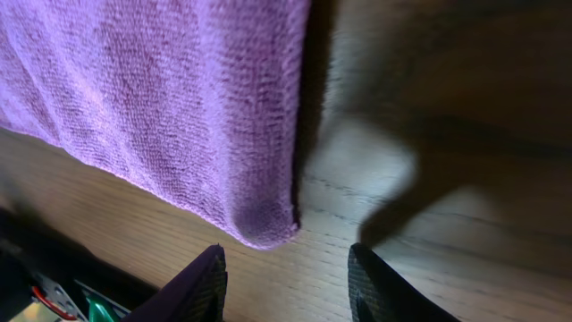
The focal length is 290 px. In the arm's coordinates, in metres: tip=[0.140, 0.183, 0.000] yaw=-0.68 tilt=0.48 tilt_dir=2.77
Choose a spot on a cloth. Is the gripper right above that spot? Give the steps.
Cloth: at (149, 84)
Where the gripper would land: (303, 232)
Error right in the picture ≈ -0.058 m
Error up in the picture ≈ 0.048 m
Picture right, in the arm's axes = (cos(yaw), sin(yaw)) = (cos(-0.68), sin(-0.68)) = (0.778, -0.629)
Picture up, in the arm's axes = (-sin(yaw), cos(yaw)) = (0.629, 0.778)
Move = error right × picture right + error up × picture up = -0.058 × (0.778, -0.629) + 0.048 × (0.629, 0.778) = (-0.015, 0.074) m
Target = tip + move = (0.140, 0.183) + (-0.015, 0.074) = (0.125, 0.257) m
Distance to move = √((-0.015)² + 0.074²) = 0.076 m
Lined up (within 0.02 m)? 0.076 ≥ 0.02, so no
